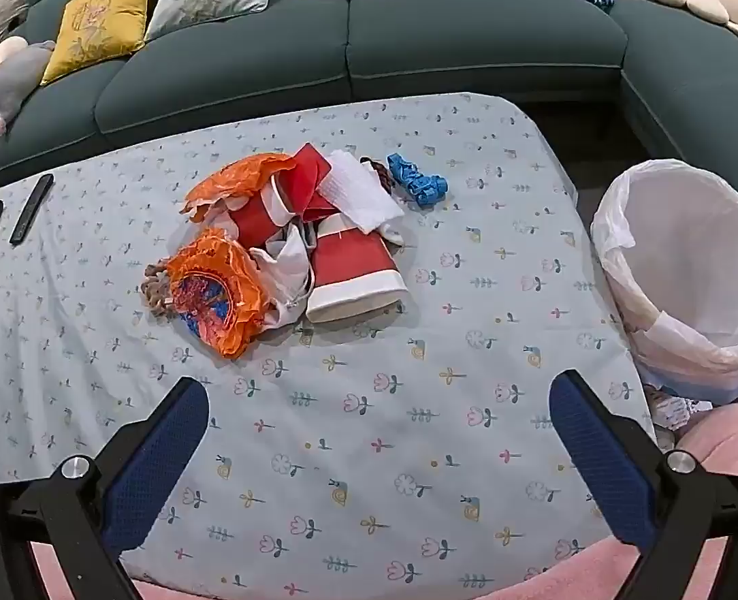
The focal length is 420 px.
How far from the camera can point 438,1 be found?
826mm

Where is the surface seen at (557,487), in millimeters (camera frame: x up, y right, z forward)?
(-144, 139, 269)

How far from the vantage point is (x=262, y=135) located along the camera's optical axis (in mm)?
538

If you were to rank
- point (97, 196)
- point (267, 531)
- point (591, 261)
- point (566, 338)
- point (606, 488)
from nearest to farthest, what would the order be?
1. point (606, 488)
2. point (267, 531)
3. point (566, 338)
4. point (591, 261)
5. point (97, 196)

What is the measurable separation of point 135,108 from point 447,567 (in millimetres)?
1122

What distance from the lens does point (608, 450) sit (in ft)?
0.257

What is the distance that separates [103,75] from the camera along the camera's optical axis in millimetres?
925

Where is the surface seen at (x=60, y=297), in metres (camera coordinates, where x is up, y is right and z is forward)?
(-0.009, -0.391, 0.428)

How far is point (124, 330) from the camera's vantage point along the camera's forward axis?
1.287 ft

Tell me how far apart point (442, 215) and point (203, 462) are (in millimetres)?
326

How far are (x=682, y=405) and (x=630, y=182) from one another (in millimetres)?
245

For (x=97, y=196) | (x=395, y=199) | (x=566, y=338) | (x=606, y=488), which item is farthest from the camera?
(x=97, y=196)

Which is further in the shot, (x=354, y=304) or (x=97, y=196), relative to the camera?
(x=97, y=196)

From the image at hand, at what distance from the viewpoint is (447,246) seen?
15.72 inches

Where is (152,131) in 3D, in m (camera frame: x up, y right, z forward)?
(0.421, -0.565, 0.915)

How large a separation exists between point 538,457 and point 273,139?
49.2 cm

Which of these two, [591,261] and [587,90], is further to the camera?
[587,90]

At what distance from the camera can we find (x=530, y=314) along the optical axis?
349mm

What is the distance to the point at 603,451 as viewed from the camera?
80 mm

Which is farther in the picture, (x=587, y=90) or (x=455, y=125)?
(x=587, y=90)

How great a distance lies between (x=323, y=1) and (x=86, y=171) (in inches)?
30.95

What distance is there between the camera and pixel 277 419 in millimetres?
329

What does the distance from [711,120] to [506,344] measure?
670 millimetres
